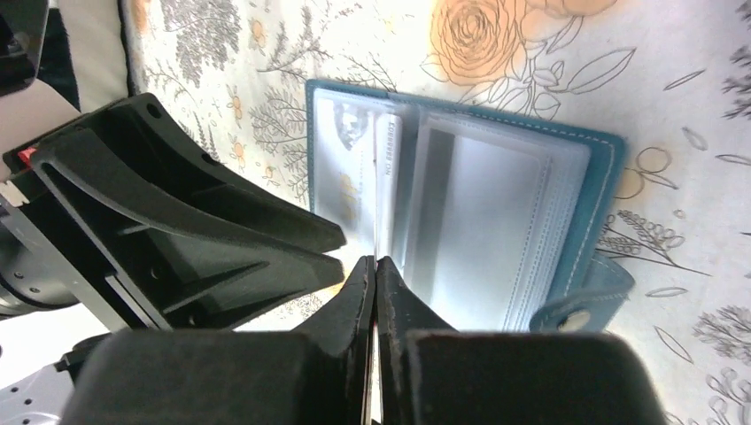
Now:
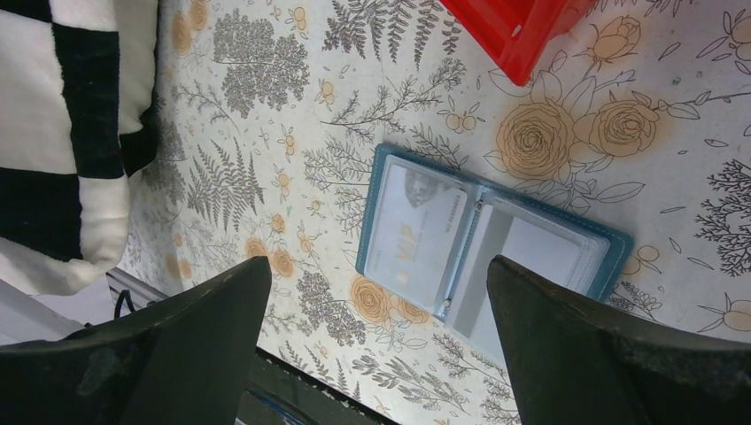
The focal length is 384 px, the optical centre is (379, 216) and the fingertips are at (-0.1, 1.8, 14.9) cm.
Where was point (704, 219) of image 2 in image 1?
[739, 83]
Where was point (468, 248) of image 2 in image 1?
[411, 191]
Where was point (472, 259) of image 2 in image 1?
[417, 206]
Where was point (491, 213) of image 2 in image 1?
[428, 137]
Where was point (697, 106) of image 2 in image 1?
out of view
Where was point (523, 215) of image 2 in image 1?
[466, 131]
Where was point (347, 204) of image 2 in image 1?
[295, 165]
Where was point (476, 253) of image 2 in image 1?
[421, 197]
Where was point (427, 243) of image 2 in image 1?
[368, 194]
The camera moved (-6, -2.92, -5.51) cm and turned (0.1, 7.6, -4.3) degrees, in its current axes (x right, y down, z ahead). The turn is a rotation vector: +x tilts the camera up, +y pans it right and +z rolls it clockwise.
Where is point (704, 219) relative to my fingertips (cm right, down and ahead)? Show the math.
In image 1: (739, 83)
Lens distortion: small
Without the rotation = (739, 83) rotated by (-0.1, -7.6, 4.3) degrees = (661, 120)
Parallax in y = 120 - 219 = -99 px
Pixels from centre = 120 - 216 = -96 px
Depth = (focal length * move down - pixels from centre * move ahead) / parallax = (384 * (-2.92) - (-96) * (-5.51)) / (-99) = (-1121.28 - 528.96) / (-99) = -1650.24 / (-99) = 16.7 cm
Right of the camera ≈ 14.3 cm
Down from the camera ≈ 0.1 cm
Offset = (right, down, depth) - fingertips = (14.3, 0.1, 16.7) - (-0.1, 1.8, 14.9) = (14.4, -1.7, 1.8) cm
Would the fingertips close on that exact spot? no
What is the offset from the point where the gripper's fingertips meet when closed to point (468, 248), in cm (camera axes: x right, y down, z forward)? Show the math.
In image 1: (411, 191)
Lens distortion: small
Without the rotation = (411, 191) rotated by (-0.1, -7.6, 4.3) degrees = (362, 192)
Parallax in x = 362 - 468 = -106 px
Pixels from centre = 362 - 379 = -17 px
Depth = (focal length * move right - pixels from centre * move ahead) / parallax = (384 * (-6) - (-17) * (-5.51)) / (-106) = (-2304 - 93.67) / (-106) = -2397.67 / (-106) = 22.6 cm
Right of the camera = (x - centre x) * depth / focal length = (468 - 379) * 22.6 / 384 = 5.2 cm
Down from the camera = (y - centre y) * depth / focal length = (248 - 216) * 22.6 / 384 = 1.9 cm
Offset = (right, down, depth) - fingertips = (5.2, 1.9, 22.6) - (-0.1, 1.8, 14.9) = (5.3, 0.1, 7.7) cm
Would the fingertips close on that exact spot? no
